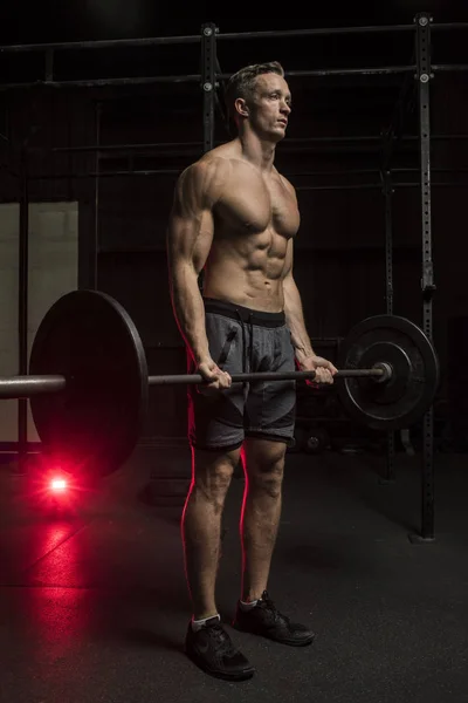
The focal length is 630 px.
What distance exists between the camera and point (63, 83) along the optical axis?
10.4ft

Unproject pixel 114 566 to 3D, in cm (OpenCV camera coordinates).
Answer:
(-46, 82, 241)

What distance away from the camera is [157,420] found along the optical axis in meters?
5.93

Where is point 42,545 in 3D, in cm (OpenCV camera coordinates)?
(-82, 83, 269)

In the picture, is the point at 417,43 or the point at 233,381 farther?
the point at 417,43

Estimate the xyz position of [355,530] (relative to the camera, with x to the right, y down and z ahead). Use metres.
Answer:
(0.56, 0.83, 2.92)

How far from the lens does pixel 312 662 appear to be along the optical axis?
1611 millimetres

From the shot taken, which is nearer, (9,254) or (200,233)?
(200,233)

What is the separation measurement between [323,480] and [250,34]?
2648mm

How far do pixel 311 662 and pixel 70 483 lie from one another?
2.56m

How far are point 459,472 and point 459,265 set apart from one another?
2105 millimetres

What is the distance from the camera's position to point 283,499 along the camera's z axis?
3.58 m

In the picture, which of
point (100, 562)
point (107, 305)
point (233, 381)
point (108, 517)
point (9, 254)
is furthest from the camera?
point (9, 254)

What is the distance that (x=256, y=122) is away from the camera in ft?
5.63

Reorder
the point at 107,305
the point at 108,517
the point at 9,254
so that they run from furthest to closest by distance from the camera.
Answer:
1. the point at 9,254
2. the point at 108,517
3. the point at 107,305

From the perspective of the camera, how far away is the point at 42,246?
17.0ft

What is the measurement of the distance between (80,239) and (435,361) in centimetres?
423

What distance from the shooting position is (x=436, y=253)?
566 cm

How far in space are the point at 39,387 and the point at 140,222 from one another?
488cm

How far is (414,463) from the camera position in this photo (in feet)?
15.6

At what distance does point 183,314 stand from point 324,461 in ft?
11.6

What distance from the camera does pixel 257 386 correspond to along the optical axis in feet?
5.61

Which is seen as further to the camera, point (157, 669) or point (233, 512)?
point (233, 512)
